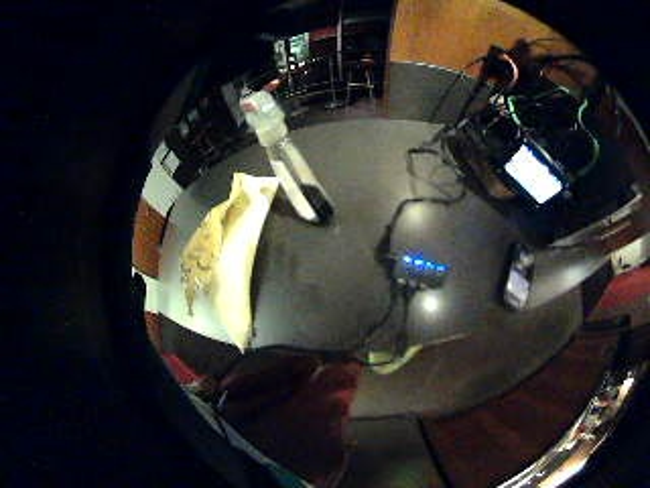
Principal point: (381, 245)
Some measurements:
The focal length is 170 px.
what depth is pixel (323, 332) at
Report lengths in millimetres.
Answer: roughly 251 millimetres
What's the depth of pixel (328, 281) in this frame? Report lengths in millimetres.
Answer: roughly 278 millimetres
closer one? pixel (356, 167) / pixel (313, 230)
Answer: pixel (313, 230)
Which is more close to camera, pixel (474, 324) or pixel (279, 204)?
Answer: pixel (474, 324)
